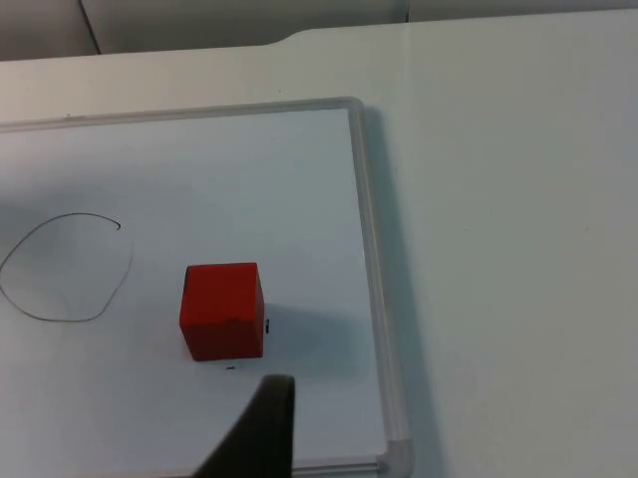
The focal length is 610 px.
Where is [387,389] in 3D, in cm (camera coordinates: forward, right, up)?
(41.4, 4.7, -9.1)

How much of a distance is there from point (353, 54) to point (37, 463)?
52.7 cm

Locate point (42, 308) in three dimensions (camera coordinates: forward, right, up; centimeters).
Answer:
(47.6, -21.4, -4.0)

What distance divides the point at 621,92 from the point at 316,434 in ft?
1.556

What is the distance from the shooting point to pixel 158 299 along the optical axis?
0.475m

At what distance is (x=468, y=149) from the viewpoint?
0.578 m

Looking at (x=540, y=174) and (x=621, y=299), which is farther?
(x=540, y=174)

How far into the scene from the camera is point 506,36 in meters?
0.704

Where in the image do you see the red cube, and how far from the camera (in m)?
[224,310], 0.399 m

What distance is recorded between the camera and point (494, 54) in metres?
0.681

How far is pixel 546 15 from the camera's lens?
0.728 metres

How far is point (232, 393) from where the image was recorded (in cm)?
41.8

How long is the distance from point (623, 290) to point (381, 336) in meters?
0.187

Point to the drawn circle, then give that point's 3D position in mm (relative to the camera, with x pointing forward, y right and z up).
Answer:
(66, 267), at (502, -206, -9)

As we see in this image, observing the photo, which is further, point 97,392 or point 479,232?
point 479,232

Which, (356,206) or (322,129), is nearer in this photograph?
(356,206)

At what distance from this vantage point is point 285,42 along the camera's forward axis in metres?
0.729

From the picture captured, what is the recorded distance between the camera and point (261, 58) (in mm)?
709

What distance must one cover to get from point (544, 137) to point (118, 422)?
449 millimetres
